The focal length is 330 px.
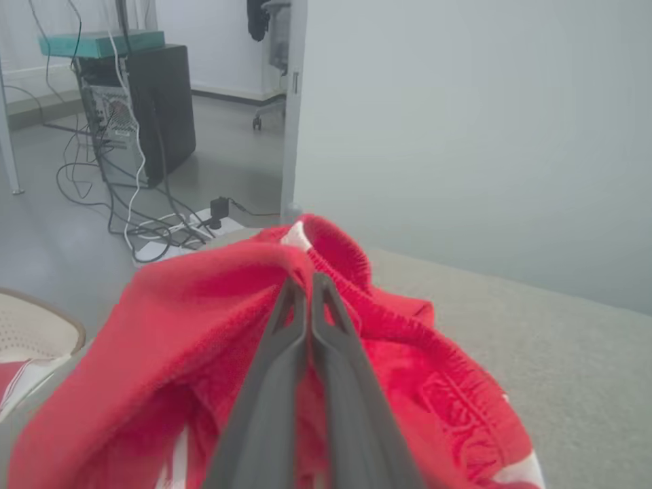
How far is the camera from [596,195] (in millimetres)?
532

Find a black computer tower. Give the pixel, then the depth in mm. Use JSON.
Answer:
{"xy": [168, 102], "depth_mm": 1227}

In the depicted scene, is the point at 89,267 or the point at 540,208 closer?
the point at 540,208

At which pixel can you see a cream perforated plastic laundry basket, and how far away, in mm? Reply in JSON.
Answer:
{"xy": [58, 324], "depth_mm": 561}

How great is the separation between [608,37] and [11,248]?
1.42 m

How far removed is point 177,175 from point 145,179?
23.0cm

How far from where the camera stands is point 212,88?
2.41 meters

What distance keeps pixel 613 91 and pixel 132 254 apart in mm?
1115

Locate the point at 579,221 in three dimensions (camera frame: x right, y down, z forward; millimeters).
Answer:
(418, -39, 561)

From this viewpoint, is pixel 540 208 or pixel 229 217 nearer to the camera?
pixel 540 208

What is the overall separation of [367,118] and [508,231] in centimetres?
32.0

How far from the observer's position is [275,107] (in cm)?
217.4

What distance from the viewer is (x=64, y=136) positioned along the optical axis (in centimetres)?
162.2

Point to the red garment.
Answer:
(198,319)

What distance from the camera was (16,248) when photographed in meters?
0.93

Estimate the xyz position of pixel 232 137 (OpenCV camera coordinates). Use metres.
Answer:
(-0.525, -0.594, 1.831)

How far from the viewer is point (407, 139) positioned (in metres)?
0.57

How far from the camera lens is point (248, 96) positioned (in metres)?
2.37

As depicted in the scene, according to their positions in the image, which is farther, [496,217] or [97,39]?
[97,39]

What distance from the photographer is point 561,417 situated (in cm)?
24.0
